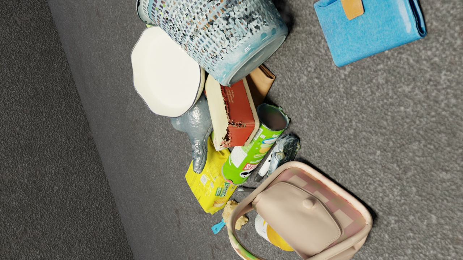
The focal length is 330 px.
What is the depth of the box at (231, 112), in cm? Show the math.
Endpoints: (209, 74), (220, 150)
Physical size ≈ 15.4 cm
Size in pixels = √((220 − 209)² + (150 − 74)²) = 77 px
Distance = focal length × physical size / size in pixels = 330 × 15.4 / 77 = 66.0 cm
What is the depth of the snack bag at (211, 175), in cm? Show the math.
Endpoints: (229, 151), (197, 199)
Physical size ≈ 16.6 cm
Size in pixels = √((229 − 197)² + (199 − 151)²) = 58 px
Distance = focal length × physical size / size in pixels = 330 × 16.6 / 58 = 94.4 cm
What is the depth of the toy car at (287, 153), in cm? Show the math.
Endpoints: (289, 133), (268, 176)
Physical size ≈ 9.7 cm
Size in pixels = √((289 − 268)² + (176 − 133)²) = 48 px
Distance = focal length × physical size / size in pixels = 330 × 9.7 / 48 = 66.7 cm
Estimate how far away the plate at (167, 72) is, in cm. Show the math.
Endpoints: (134, 46), (194, 104)
Physical size ≈ 19.0 cm
Size in pixels = √((194 − 134)² + (104 − 46)²) = 83 px
Distance = focal length × physical size / size in pixels = 330 × 19.0 / 83 = 75.5 cm
